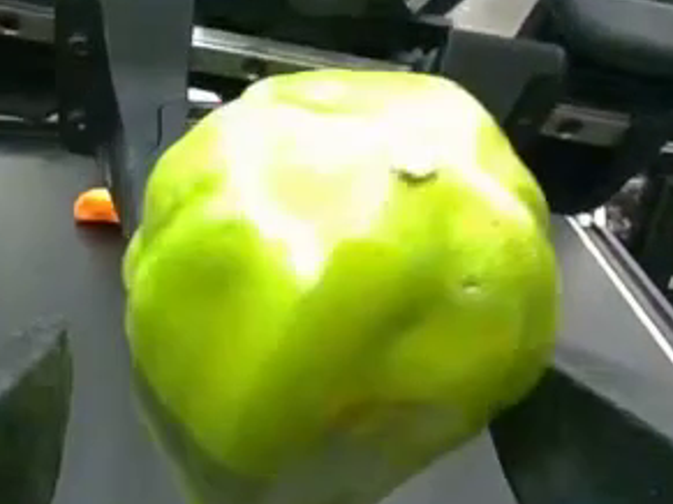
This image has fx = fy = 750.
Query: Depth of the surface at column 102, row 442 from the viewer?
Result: Around 13.6 inches.
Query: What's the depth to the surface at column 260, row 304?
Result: It's about 3.0 inches away.
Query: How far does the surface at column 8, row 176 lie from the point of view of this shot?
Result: I'd say 22.0 inches.
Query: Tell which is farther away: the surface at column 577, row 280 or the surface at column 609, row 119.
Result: The surface at column 577, row 280 is further.
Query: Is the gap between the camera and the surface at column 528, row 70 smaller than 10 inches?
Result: Yes.
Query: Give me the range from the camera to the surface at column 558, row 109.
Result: I'd say 7.6 inches.
